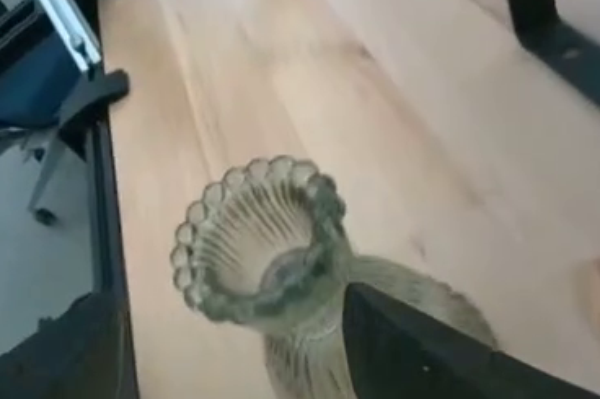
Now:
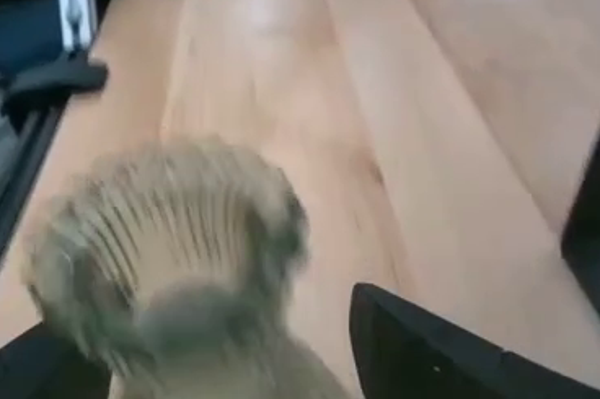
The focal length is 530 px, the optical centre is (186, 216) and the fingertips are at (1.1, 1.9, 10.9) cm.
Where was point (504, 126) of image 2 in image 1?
out of view
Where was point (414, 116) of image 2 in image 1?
out of view
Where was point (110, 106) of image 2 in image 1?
[141, 100]
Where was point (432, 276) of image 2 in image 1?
[432, 109]
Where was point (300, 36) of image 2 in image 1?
out of view
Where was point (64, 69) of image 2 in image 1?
[91, 88]
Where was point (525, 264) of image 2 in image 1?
[495, 63]
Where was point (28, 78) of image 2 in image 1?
[68, 109]
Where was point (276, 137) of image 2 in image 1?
[278, 61]
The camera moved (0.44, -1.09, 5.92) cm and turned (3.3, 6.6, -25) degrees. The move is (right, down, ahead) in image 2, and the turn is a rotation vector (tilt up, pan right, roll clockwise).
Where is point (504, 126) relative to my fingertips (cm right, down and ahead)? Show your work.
Same point in image 1: out of view, so can't triangulate
Depth ~ 21.1 cm
Right of the camera = (x - centre x) * depth / focal length = (504 - 186) * 21.1 / 530 = 12.7 cm
Down from the camera = (y - centre y) * depth / focal length = (126 - 216) * 21.1 / 530 = -3.6 cm
Offset = (right, down, depth) - fingertips = (12.7, -3.6, 21.1) - (1.1, 1.9, 10.9) = (11.6, -5.5, 10.2) cm
Between the fingers? no
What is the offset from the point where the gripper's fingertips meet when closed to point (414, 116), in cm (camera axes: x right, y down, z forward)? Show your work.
Same point in image 1: out of view, so can't triangulate
Depth ~ 22.8 cm
Right of the camera = (x - centre x) * depth / focal length = (414 - 186) * 22.8 / 530 = 9.8 cm
Down from the camera = (y - centre y) * depth / focal length = (116 - 216) * 22.8 / 530 = -4.3 cm
Offset = (right, down, depth) - fingertips = (9.8, -4.3, 22.8) - (1.1, 1.9, 10.9) = (8.7, -6.2, 11.9) cm
Between the fingers? no
